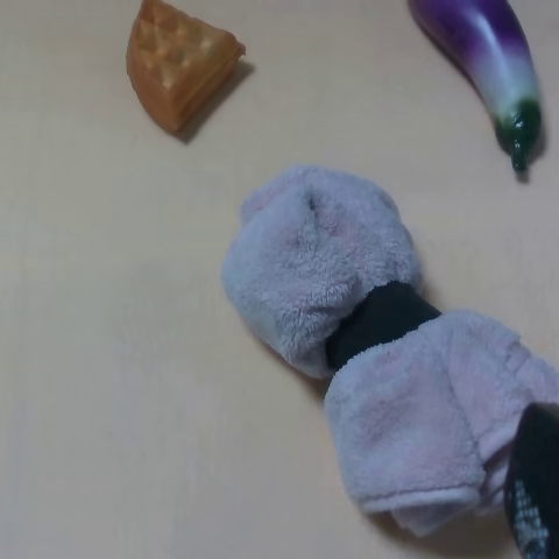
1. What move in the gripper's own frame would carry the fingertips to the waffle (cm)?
Left: 0.8cm, up: 2.9cm and forward: 39.4cm
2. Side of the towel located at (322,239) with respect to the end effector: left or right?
Right
